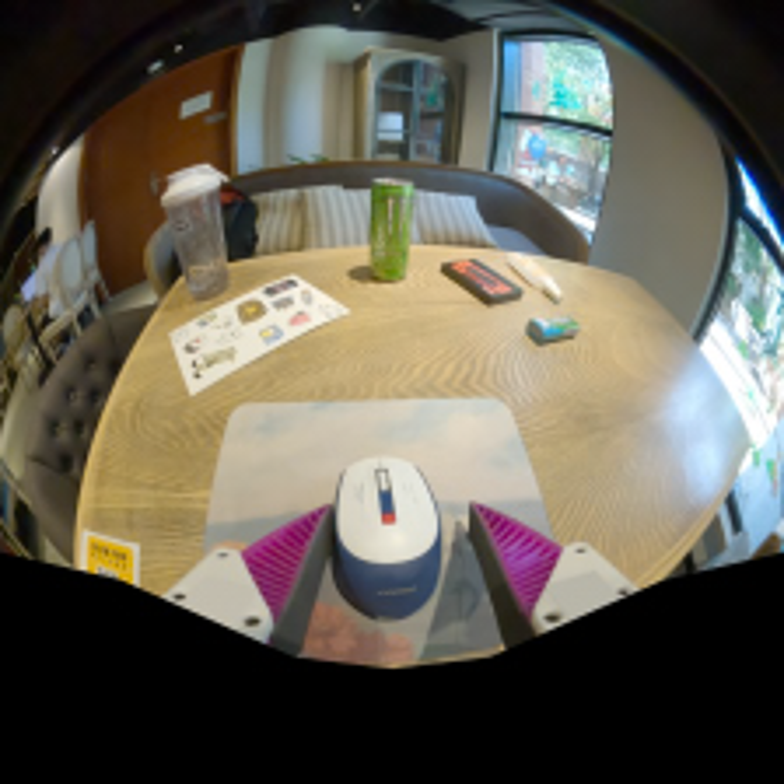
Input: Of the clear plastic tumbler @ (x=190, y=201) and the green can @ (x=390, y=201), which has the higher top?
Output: clear plastic tumbler
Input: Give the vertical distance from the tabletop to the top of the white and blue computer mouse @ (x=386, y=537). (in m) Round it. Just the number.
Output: 0.05
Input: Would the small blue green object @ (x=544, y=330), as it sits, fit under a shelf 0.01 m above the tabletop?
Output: no
